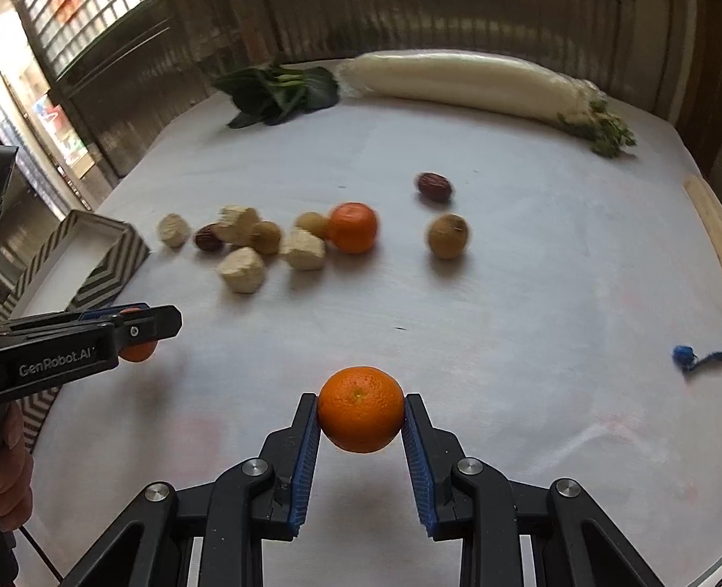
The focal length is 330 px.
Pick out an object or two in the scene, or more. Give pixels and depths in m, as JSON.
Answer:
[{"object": "smaller orange", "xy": [361, 408], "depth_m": 0.103}]

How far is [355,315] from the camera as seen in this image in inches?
7.31

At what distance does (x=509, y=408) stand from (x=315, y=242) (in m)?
0.143

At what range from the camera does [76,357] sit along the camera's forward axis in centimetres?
8.4

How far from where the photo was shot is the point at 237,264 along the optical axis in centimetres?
20.2

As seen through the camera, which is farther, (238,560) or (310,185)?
(310,185)

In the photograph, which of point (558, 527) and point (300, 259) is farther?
point (300, 259)

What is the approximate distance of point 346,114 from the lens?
0.343 m

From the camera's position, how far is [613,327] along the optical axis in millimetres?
153

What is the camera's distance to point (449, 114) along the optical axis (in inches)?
12.26

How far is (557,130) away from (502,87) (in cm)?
7.4

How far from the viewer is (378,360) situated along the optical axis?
168 mm

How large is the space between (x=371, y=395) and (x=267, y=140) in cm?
33.2

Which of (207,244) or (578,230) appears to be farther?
(207,244)

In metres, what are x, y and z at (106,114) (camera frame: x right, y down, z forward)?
(-0.786, -0.586, 0.685)

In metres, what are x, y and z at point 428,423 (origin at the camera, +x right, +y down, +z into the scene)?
(0.021, 0.040, 0.095)

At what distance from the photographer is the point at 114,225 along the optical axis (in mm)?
254
